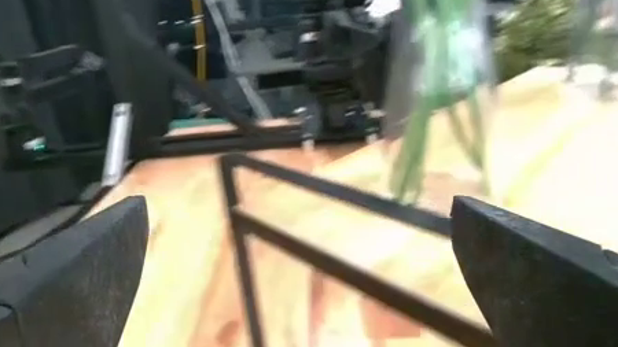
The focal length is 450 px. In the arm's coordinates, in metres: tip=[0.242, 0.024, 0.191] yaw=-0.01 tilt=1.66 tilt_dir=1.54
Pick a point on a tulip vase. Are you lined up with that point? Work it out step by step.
Tulip vase: pixel (441, 67)
Going straight down, the gripper lands: below the picture
Error right in the picture ≈ 0.074 m
Error up in the picture ≈ 0.105 m
Picture right, in the arm's axes = (cos(yaw), sin(yaw)) = (cos(-0.01), sin(-0.01)) = (1.000, -0.010)
Picture up, in the arm's axes = (-sin(yaw), cos(yaw)) = (0.010, 1.000)
Move = error right × picture right + error up × picture up = 0.074 × (1.000, -0.010) + 0.105 × (0.010, 1.000) = (0.075, 0.104) m
Goal = tip + move = (0.242, 0.024) + (0.075, 0.104) = (0.317, 0.128) m
Length of the move = √(0.075² + 0.104²) = 0.128 m
Lined up (within 0.02 m)? 0.128 ≥ 0.02, so no
